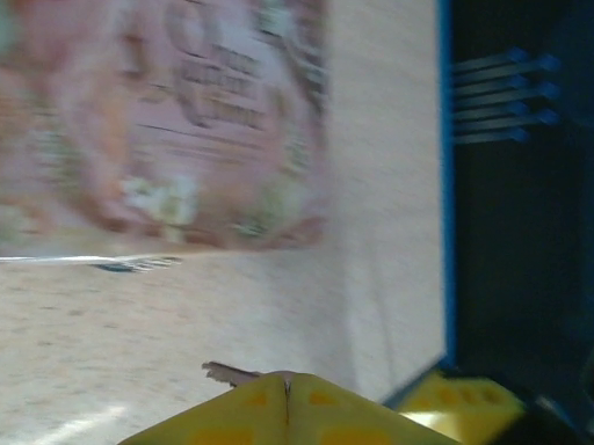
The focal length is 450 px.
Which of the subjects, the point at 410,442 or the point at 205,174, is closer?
the point at 410,442

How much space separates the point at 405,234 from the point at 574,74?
31.6 cm

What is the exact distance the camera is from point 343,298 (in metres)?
0.47

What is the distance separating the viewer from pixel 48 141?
164 mm

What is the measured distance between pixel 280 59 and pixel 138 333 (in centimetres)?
19.2

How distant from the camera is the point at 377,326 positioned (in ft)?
1.73

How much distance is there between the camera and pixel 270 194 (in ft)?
0.85

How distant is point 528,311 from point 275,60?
58.1 centimetres

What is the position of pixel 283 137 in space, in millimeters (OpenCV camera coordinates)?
(-8, -50, 267)

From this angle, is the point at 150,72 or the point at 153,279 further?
the point at 153,279

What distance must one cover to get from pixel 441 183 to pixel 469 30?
239 millimetres

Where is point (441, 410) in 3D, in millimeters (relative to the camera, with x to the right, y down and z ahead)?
(67, 87, 207)

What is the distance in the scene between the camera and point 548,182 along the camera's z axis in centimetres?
64.1

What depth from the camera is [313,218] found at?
29.0cm

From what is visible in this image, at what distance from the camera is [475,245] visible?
71.0 centimetres

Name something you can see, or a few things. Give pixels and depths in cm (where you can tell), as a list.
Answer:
- key (229, 372)
- pink printed box (143, 95): 19.6 cm

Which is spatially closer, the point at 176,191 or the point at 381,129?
the point at 176,191

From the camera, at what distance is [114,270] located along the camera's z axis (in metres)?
0.27
